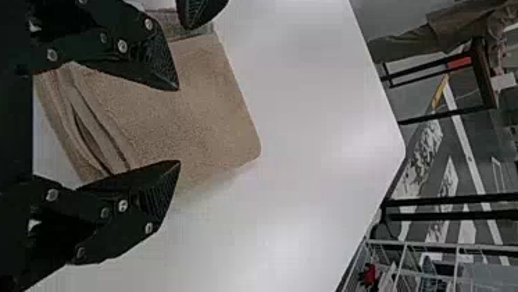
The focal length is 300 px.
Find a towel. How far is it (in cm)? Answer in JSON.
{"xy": [128, 125], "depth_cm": 28.1}
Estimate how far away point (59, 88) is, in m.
0.254
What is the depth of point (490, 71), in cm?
170.5
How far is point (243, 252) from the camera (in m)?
0.375
